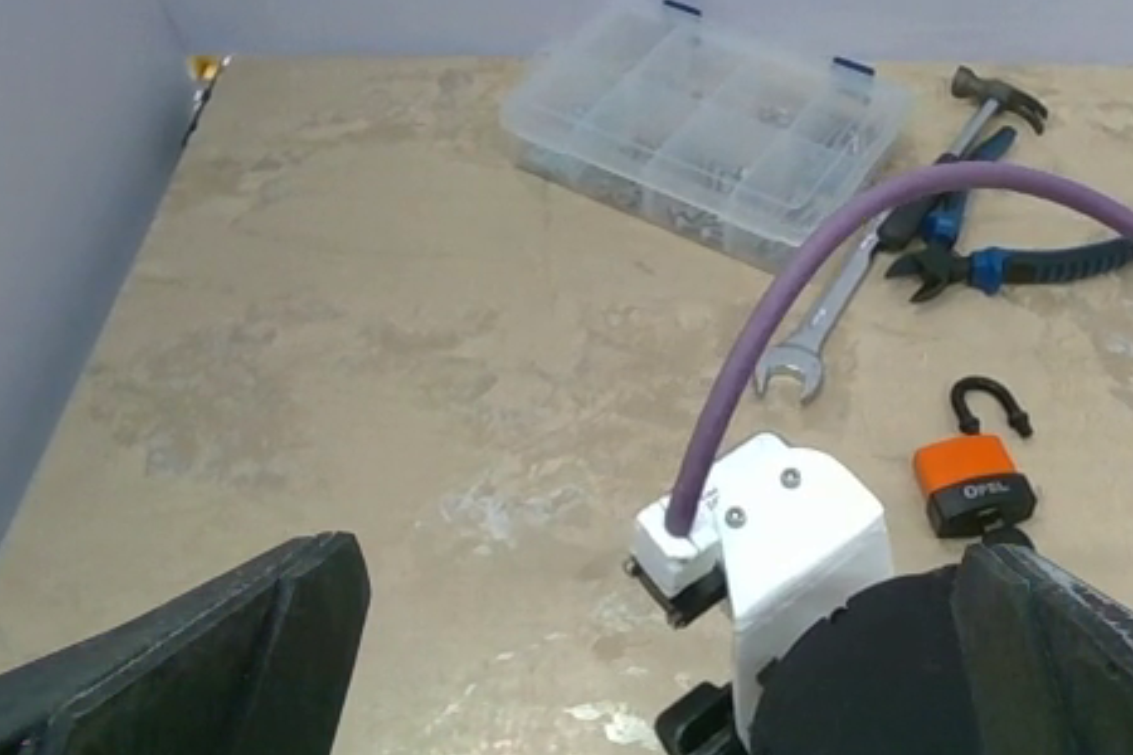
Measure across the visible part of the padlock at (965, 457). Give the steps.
Real span ≈ 4.3 cm
Opposite edges: (912, 461), (1008, 454)
Span in pixels = √((1008 - 912)² + (461 - 454)²) = 96 px
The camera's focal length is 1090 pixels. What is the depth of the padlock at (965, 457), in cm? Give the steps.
Distance = focal length × real span / span in pixels = 1090 × 4.3 / 96 = 48.8 cm
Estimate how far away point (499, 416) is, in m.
0.530
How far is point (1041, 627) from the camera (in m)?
0.114
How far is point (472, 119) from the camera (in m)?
0.667
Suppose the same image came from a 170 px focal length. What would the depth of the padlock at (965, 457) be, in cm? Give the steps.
Distance = focal length × real span / span in pixels = 170 × 4.3 / 96 = 7.6 cm
